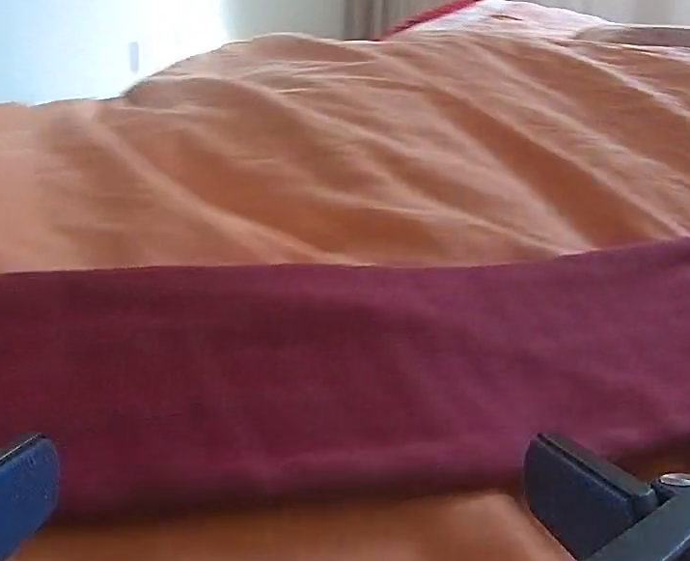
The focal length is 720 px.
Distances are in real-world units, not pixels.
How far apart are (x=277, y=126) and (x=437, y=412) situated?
9.99 inches

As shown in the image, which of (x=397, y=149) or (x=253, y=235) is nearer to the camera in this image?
(x=253, y=235)

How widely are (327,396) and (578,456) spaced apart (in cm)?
10.6

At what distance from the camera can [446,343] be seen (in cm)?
25.4

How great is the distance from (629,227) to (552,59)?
9.07 inches

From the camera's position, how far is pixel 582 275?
314 mm

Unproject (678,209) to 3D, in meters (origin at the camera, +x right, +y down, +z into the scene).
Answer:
(0.226, -0.047, 0.449)

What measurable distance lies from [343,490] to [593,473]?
9.7 centimetres

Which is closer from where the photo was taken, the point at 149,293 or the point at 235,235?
the point at 149,293

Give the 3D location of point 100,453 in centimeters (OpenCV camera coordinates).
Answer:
(-6.7, 4.8, 18.8)

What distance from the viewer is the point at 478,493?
8.07 inches

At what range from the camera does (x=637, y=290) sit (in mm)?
313

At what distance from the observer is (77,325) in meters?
0.216

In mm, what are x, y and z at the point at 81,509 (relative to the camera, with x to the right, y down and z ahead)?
(-69, 61, 176)

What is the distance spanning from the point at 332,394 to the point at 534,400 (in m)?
0.072

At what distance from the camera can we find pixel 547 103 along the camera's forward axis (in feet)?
1.736

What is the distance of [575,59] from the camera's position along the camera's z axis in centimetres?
57.7

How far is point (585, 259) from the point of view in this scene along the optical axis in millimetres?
328

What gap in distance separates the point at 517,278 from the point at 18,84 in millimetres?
1574

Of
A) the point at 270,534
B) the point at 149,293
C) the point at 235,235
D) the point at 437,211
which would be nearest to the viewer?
the point at 270,534

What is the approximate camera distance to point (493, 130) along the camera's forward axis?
452 mm

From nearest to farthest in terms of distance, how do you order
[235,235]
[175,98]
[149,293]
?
[149,293], [235,235], [175,98]

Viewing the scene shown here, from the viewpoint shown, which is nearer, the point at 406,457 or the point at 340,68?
the point at 406,457
